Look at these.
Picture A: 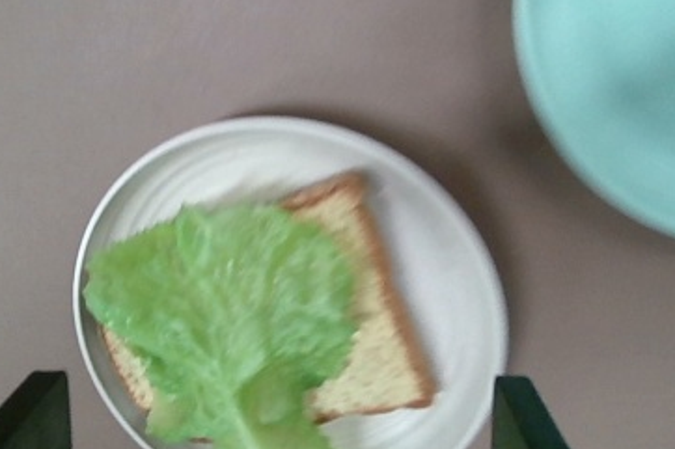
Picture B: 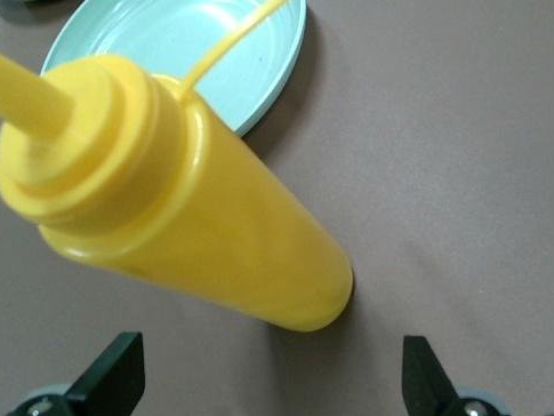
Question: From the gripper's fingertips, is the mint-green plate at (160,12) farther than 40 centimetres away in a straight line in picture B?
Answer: Nope

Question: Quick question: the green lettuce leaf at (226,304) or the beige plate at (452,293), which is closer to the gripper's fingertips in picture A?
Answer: The green lettuce leaf

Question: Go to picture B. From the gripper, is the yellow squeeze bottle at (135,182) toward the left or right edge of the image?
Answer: Left

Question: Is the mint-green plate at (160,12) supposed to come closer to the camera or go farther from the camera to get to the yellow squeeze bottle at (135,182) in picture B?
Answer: Closer

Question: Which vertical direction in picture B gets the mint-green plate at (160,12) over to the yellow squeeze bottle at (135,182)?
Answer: Down

